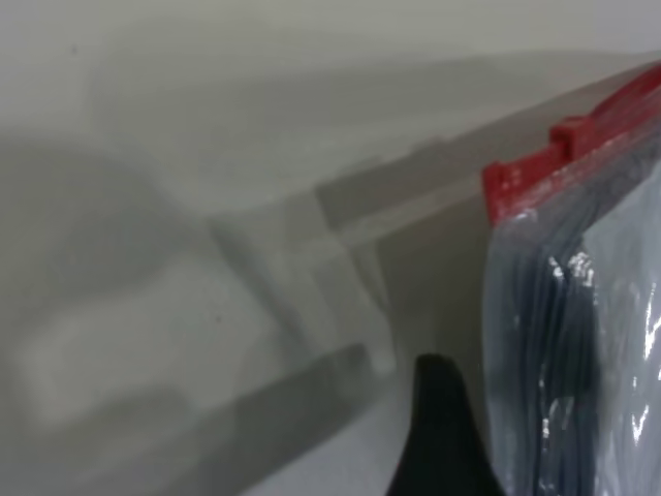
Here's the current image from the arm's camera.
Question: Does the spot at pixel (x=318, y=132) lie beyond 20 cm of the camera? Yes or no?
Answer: No

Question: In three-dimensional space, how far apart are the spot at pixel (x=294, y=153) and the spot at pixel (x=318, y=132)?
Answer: Around 0.9 cm

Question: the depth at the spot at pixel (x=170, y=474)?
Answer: Around 12.6 cm

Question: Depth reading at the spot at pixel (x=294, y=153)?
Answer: Around 14.7 cm

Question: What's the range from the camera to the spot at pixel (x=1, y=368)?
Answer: Around 10.8 cm

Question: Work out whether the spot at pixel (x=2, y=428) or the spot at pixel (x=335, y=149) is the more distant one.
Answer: The spot at pixel (x=335, y=149)

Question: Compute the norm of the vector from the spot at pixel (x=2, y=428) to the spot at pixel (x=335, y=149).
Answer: Around 9.1 cm

